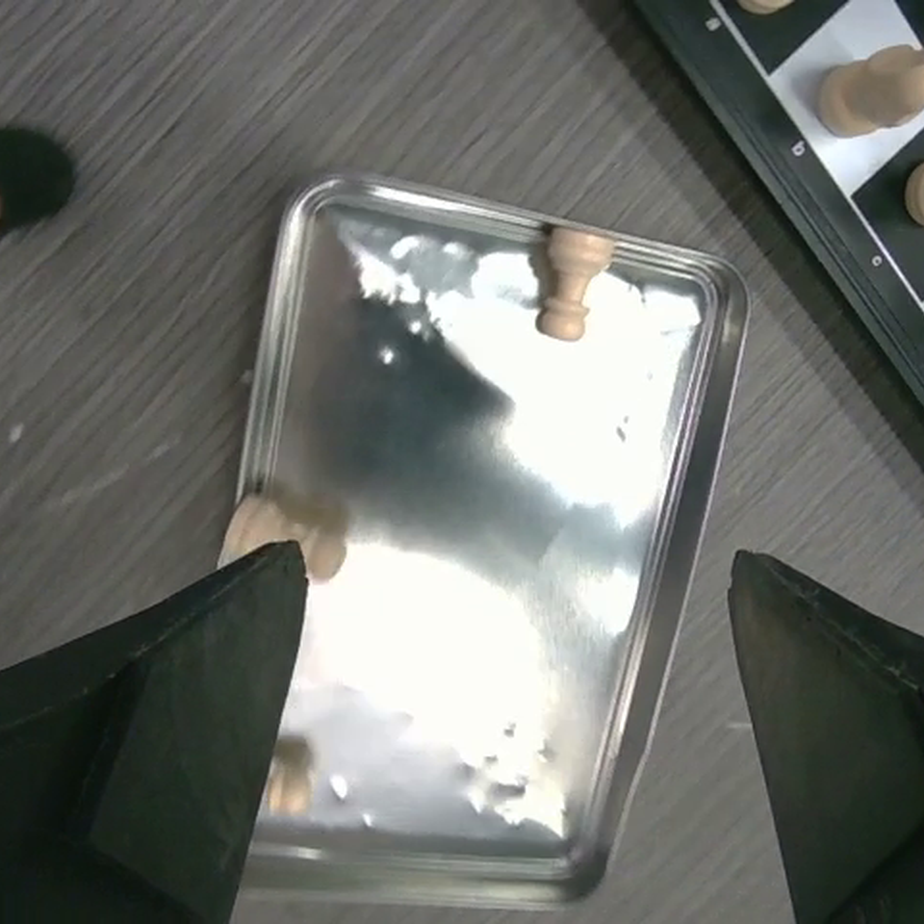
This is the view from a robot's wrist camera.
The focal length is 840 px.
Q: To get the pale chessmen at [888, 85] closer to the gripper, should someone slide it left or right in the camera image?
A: Left
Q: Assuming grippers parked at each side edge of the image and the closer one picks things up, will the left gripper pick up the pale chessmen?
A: No
